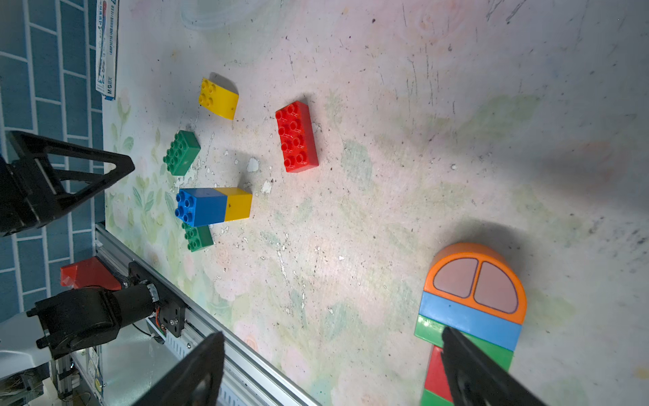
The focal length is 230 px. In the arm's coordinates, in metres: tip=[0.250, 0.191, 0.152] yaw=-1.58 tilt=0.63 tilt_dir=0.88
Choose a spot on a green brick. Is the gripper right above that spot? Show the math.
Green brick: at (183, 150)
Where the gripper would land: (401, 255)
Error right in the image: about -0.320 m
Error up in the image: about 0.111 m
Image right, in the arm's axes = (cos(yaw), sin(yaw)) = (cos(-1.58), sin(-1.58)) = (-0.009, -1.000)
Image up, in the arm's axes = (-sin(yaw), cos(yaw)) = (1.000, -0.009)
Move = error right * image right + error up * image up = -0.320 * (-0.009, -1.000) + 0.111 * (1.000, -0.009) = (0.114, 0.319) m
New position = tip + move = (0.250, 0.191) + (0.114, 0.319) = (0.364, 0.510) m
Length of the move = sqrt(0.114^2 + 0.319^2) = 0.339 m
Lined up (within 0.02 m)? 0.339 >= 0.02, so no
